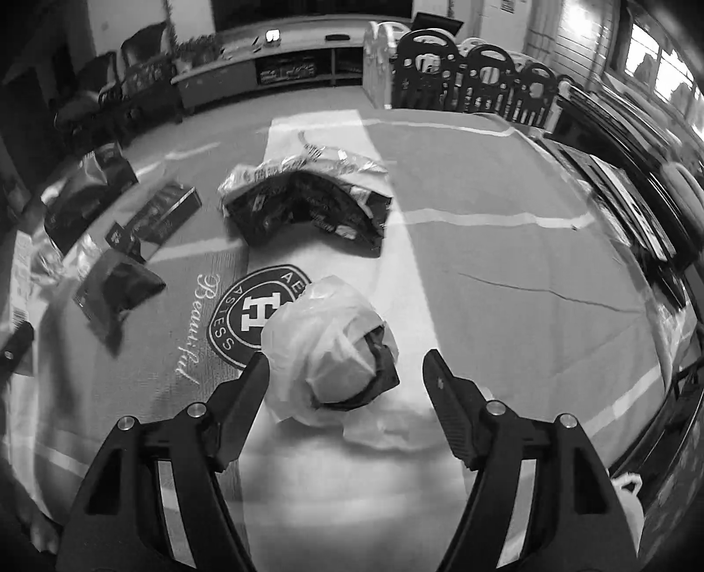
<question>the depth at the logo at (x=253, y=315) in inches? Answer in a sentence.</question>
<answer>From the viewpoint of this photo, the logo at (x=253, y=315) is 6.9in away.</answer>
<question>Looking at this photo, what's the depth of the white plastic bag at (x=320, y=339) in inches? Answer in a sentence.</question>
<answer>The white plastic bag at (x=320, y=339) has a depth from the camera of 4.5in.</answer>
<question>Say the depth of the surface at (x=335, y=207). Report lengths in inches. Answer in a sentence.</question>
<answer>The distance from the camera to the surface at (x=335, y=207) comes out to 7.6in.</answer>
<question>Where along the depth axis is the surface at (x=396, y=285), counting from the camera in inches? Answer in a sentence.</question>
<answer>In camera coordinates, the surface at (x=396, y=285) has a depth of 7.4in.</answer>
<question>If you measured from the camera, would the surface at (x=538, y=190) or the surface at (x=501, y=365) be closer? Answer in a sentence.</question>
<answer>Of the surface at (x=538, y=190) and the surface at (x=501, y=365), nearest the camera position is the surface at (x=501, y=365).</answer>
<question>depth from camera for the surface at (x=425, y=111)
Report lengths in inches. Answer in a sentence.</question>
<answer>The camera depth at the surface at (x=425, y=111) is 14.6in.</answer>
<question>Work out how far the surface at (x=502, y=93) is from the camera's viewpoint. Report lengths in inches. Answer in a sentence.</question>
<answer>Seen from the camera, the surface at (x=502, y=93) lies at a depth of 42.2in.</answer>
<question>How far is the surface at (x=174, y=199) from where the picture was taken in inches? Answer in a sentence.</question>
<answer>The camera sees the surface at (x=174, y=199) at a depth of 8.7in.</answer>
